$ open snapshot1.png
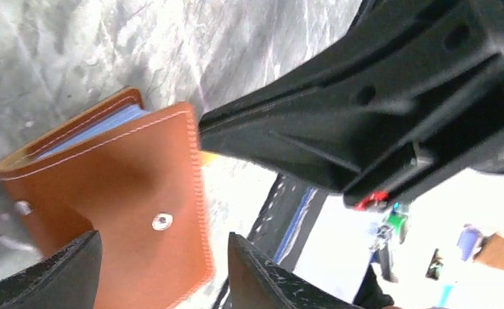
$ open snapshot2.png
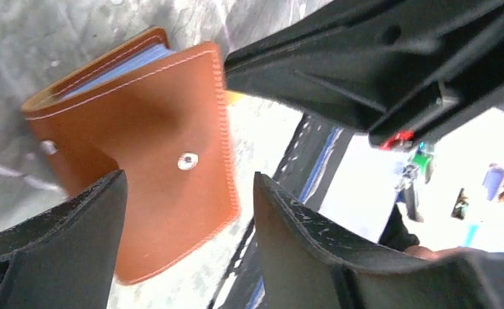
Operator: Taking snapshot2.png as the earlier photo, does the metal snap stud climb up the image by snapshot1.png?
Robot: no
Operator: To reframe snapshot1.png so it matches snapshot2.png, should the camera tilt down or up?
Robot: down
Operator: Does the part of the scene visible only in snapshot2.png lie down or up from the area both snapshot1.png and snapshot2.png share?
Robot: down
